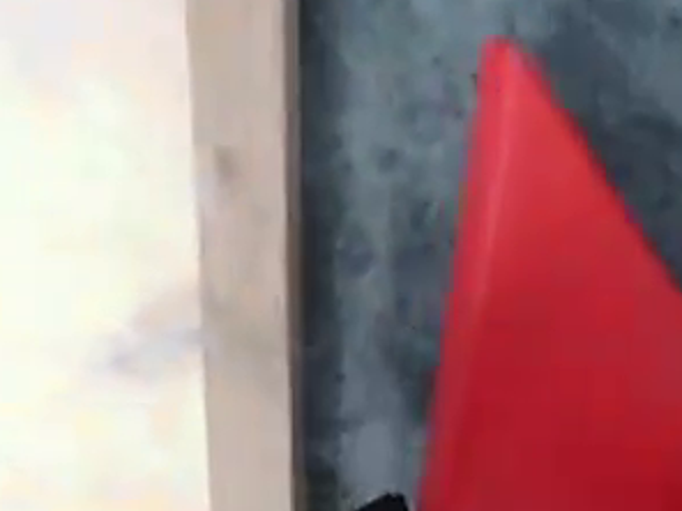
**How far is pixel column 650, row 169 from the red triangle near column 570, row 344? Report lengths in inches.**
Approximately 1 inch

**what is distance of pixel column 404, row 90 to the camera
Report lengths in inches.**
Approximately 5 inches

**Please tell me the depth of pixel column 273, row 482 as seen from the camera. Report lengths in inches.**
Approximately 5 inches

**What's the spatial distance between pixel column 404, row 90 and pixel column 620, row 111? Report lengths in inches.**
Approximately 1 inch

